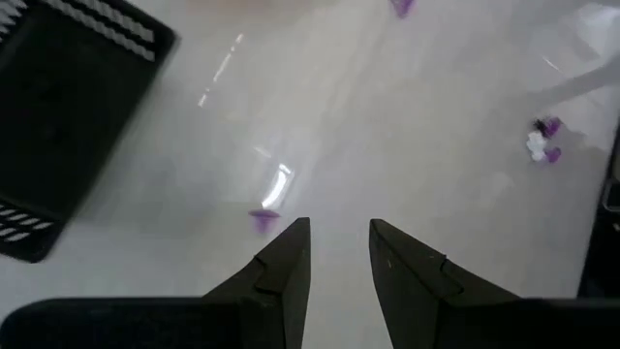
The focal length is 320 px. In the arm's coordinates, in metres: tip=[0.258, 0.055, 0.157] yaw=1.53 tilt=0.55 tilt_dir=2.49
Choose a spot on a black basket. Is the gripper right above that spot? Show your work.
Black basket: at (84, 47)
Spot straight below the gripper: (260, 218)
Gap right in the image: about -0.130 m
Gap up in the image: about 0.122 m
Image right, in the arm's axes = (cos(yaw), sin(yaw)) = (cos(1.53), sin(1.53)) = (0.041, 0.999)
Image up, in the arm's axes = (-sin(yaw), cos(yaw)) = (-0.999, 0.041)
Move = gap right * image right + gap up * image up = -0.130 * (0.041, 0.999) + 0.122 * (-0.999, 0.041) = (-0.127, -0.125) m
New position = tip + move = (0.258, 0.055) + (-0.127, -0.125) = (0.131, -0.070) m
Length of the move = sqrt((-0.127)^2 + (-0.125)^2) = 0.178 m
Lined up (within 0.02 m)? 0.178 >= 0.02, so no
